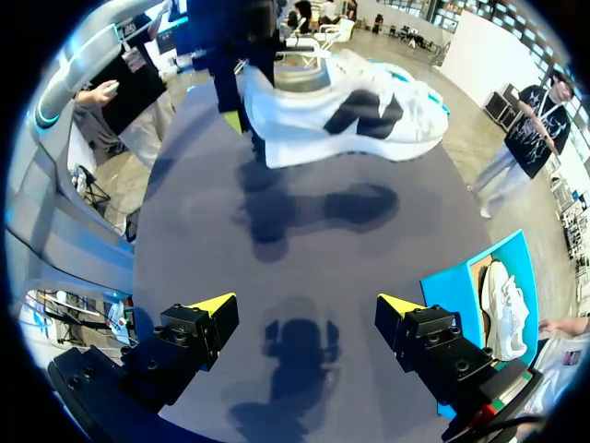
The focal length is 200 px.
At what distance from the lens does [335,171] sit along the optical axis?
1.462ft

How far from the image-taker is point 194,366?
5.2 centimetres

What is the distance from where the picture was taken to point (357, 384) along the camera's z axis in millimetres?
263

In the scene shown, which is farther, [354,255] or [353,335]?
[354,255]

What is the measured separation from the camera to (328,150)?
0.211 metres

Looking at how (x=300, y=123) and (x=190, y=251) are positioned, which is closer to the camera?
(x=300, y=123)

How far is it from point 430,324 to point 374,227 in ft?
1.127

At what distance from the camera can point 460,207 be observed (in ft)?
1.419

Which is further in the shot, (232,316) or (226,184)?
(226,184)

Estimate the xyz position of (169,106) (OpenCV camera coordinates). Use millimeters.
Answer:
(-664, -575, 616)

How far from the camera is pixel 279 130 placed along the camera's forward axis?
18.3 cm

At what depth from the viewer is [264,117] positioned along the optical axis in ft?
0.562

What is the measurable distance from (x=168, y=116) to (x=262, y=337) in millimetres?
990

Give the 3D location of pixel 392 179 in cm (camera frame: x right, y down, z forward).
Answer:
(21.3, -11.9, 44.7)

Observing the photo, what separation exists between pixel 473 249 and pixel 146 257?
2.719 ft

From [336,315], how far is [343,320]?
1.6 cm

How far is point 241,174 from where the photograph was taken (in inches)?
16.97

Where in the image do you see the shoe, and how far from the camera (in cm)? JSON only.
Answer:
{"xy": [341, 111], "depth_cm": 17.0}
